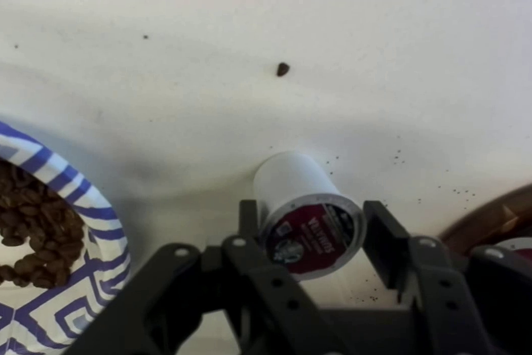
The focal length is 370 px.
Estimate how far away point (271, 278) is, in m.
0.10
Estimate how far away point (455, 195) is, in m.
0.21
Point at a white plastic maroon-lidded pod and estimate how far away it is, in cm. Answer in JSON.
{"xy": [311, 219], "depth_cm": 15.4}
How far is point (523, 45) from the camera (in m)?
0.17
